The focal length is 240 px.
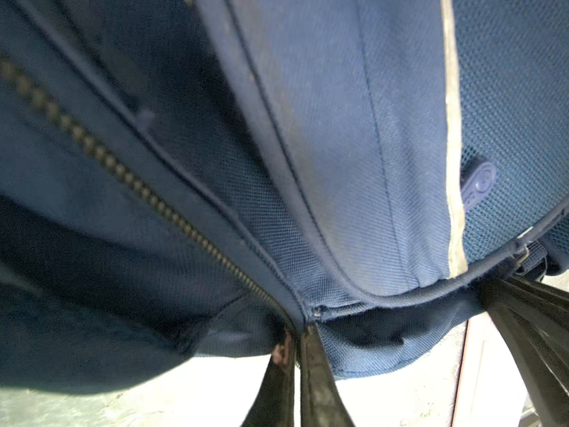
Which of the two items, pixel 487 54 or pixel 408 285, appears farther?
pixel 408 285

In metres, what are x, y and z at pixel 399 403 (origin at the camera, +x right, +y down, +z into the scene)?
(0.102, 0.157, 0.211)

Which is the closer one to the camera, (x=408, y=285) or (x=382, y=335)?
(x=408, y=285)

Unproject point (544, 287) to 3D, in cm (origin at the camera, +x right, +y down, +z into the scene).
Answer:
(13.4, 3.6, 11.6)

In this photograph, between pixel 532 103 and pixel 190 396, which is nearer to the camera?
pixel 532 103

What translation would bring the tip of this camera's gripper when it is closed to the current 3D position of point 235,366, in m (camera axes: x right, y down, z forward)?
(-0.031, 0.031, 0.039)

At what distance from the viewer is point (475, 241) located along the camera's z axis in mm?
91

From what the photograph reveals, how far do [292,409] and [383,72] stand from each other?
0.085 metres

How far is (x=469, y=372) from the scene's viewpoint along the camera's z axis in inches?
9.37

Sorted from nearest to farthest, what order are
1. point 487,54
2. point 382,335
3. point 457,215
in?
point 487,54 < point 457,215 < point 382,335

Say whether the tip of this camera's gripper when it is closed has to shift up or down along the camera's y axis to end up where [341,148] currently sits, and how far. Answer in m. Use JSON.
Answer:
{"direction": "up", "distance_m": 0.063}

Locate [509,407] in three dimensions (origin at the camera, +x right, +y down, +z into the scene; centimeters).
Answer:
(27.7, 22.3, 28.5)

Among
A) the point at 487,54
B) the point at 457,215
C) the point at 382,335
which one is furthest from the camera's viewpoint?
the point at 382,335

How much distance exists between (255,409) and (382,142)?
74 millimetres

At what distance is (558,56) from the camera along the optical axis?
0.215 ft

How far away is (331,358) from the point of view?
4.38 inches

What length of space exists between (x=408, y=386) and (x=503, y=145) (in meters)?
0.217

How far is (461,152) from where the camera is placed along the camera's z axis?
71mm

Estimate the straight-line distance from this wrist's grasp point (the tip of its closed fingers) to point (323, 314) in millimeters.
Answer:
15

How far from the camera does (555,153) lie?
0.262 ft

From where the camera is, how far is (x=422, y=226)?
78 millimetres

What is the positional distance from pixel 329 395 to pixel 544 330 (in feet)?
0.397

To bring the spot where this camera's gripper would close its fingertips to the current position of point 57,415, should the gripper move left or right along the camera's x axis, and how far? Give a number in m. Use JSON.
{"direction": "left", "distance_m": 0.099}

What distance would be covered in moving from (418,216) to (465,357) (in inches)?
9.87

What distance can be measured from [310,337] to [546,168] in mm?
104

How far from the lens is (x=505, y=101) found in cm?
6.6

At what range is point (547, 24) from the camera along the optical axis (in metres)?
0.061
